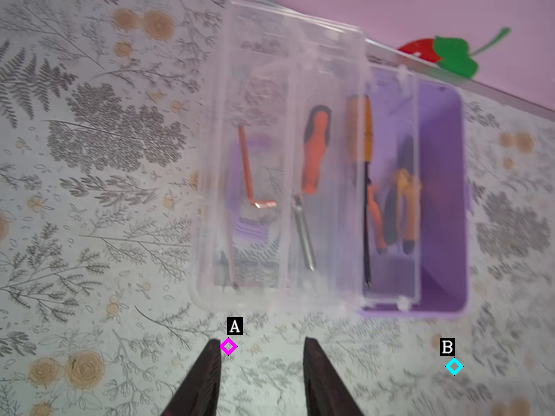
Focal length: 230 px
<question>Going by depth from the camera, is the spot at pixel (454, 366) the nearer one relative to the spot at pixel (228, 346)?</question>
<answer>No.</answer>
